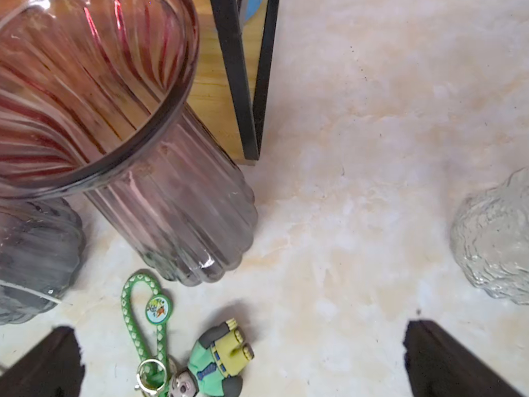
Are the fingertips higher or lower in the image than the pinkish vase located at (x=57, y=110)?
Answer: lower
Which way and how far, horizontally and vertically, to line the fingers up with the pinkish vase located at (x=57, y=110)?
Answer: left: 8.4 centimeters and up: 3.5 centimeters
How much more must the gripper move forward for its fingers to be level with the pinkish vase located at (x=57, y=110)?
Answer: 8.4 centimeters
